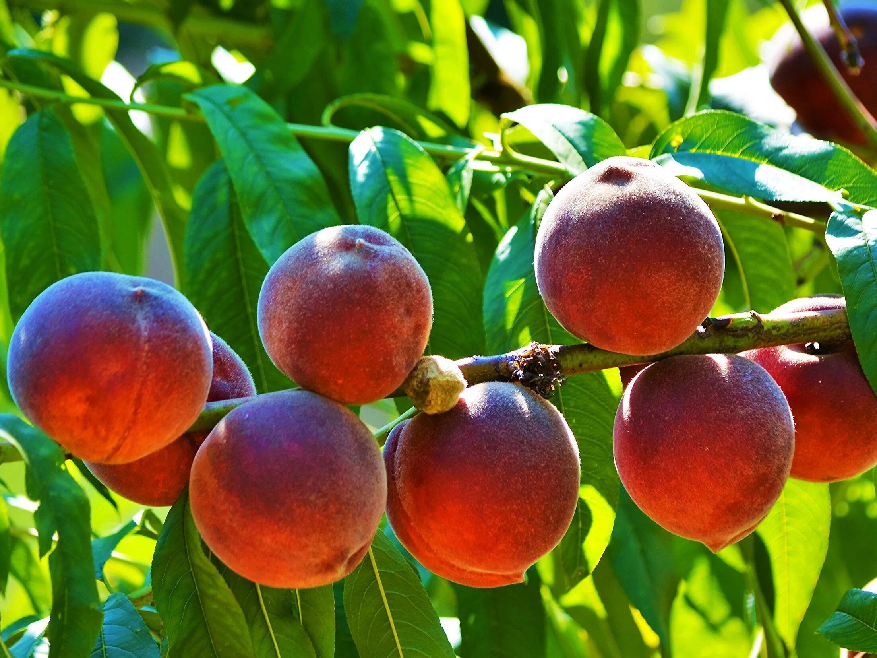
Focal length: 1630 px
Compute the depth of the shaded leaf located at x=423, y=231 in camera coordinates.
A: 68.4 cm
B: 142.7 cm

A: 68.4 cm

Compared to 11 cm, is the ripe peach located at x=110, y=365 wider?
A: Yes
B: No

B: No

